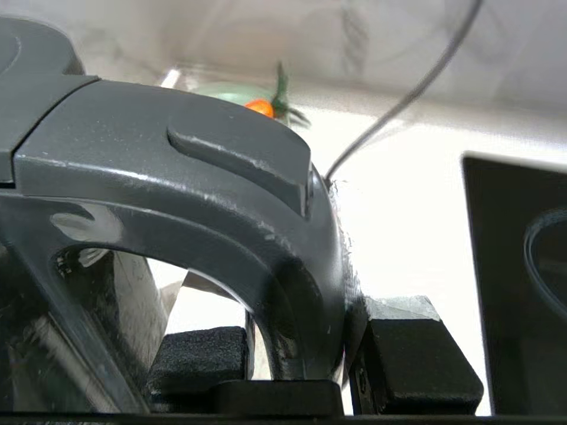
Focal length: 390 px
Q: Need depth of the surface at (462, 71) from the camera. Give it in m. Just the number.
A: 0.571
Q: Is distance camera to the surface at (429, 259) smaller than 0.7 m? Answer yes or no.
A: yes
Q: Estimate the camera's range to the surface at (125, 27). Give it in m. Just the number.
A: 0.452
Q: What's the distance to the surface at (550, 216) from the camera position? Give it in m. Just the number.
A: 0.530
